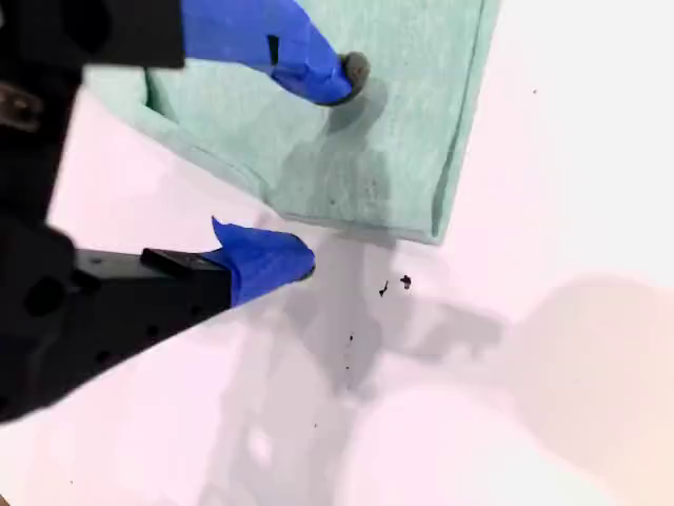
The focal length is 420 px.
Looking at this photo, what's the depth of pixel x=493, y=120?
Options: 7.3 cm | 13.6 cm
13.6 cm
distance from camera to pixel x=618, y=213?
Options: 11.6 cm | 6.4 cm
11.6 cm
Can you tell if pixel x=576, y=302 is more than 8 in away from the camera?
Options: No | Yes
No
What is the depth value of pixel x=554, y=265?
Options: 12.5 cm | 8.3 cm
12.5 cm
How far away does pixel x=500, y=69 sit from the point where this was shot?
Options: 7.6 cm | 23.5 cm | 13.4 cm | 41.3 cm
13.4 cm
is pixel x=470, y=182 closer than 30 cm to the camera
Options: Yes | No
Yes
